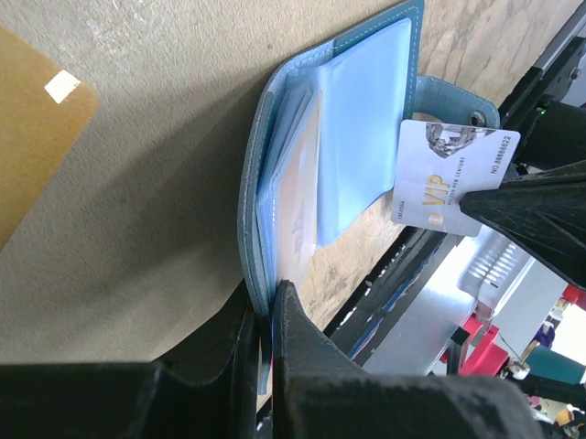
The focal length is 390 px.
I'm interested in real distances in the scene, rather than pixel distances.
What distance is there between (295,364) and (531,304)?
268.3 centimetres

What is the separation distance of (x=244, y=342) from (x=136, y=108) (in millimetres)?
69

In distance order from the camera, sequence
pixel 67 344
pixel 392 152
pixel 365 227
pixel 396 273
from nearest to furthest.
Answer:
1. pixel 67 344
2. pixel 392 152
3. pixel 365 227
4. pixel 396 273

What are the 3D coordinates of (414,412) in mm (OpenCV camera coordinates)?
(10, 15, 31)

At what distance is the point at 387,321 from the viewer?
0.370 meters

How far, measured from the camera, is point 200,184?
137mm

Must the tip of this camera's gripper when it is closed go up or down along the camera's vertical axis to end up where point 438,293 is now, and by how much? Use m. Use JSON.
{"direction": "down", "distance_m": 0.065}

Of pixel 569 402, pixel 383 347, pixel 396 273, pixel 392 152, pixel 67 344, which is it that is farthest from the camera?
pixel 569 402

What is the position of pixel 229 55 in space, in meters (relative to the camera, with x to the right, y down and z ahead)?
(-0.020, -0.050, 0.120)

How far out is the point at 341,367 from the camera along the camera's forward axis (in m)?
0.073

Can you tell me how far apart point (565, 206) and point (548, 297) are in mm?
2559

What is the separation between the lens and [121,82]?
0.331 feet

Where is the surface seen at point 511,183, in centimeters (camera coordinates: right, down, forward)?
(11.5, -1.9, 20.7)

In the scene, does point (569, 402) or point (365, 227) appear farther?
point (569, 402)

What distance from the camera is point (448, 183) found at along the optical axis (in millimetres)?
219

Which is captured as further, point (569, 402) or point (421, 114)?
point (569, 402)

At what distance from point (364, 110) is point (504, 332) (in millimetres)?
2525

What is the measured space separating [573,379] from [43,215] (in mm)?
2687

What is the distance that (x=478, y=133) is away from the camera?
0.191 metres

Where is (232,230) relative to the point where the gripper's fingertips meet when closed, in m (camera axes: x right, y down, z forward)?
(-0.016, -0.021, 0.013)

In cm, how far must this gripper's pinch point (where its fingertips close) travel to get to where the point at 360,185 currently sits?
7.9

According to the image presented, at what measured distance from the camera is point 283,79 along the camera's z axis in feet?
0.434

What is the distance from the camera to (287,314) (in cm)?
10.4

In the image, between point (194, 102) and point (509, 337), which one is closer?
point (194, 102)

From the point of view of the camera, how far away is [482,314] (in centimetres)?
85.0

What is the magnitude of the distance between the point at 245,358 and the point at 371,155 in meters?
0.135

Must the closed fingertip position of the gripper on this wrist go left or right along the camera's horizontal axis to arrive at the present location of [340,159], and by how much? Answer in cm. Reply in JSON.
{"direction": "right", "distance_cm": 3.0}
